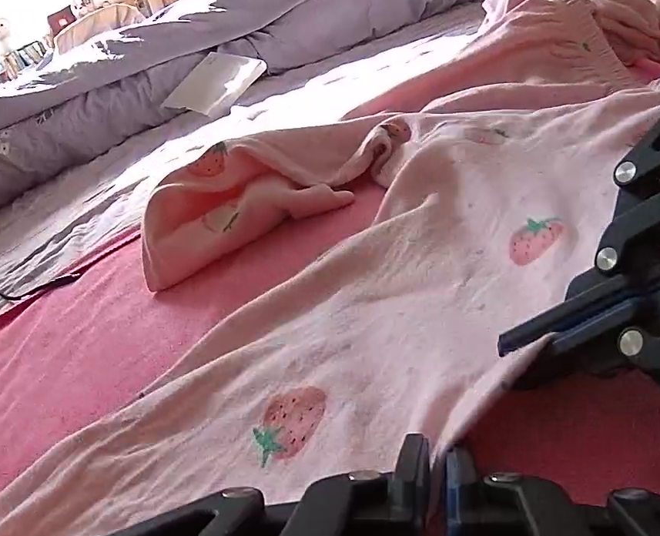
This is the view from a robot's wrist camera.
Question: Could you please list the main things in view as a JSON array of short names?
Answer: ["pink garment with strawberry print", "grey-purple quilt", "pink sheet", "flat white item", "black gripper jaws"]

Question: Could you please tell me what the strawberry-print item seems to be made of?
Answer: Soft fabric

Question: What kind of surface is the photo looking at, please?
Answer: A bed with bedding

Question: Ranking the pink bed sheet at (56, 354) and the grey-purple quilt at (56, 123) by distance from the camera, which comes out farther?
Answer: The grey-purple quilt.

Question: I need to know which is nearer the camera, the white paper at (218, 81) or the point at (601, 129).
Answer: The point at (601, 129).

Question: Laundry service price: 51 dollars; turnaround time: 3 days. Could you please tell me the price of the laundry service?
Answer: The laundry service costs 51 dollars.

